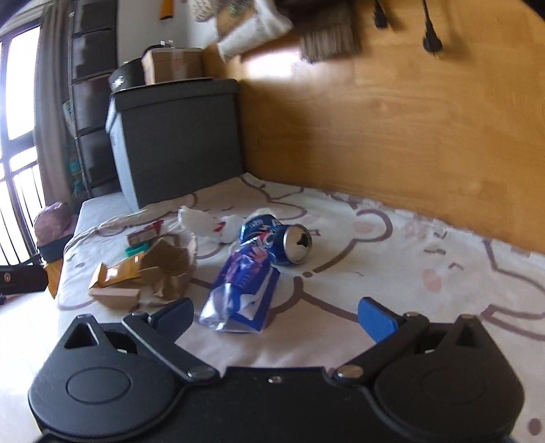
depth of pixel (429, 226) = 15.0 inches.
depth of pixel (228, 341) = 9.3 inches.
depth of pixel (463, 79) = 10.0 inches.
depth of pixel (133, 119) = 20.4 inches.
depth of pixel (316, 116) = 20.3 inches.
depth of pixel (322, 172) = 22.3 inches.
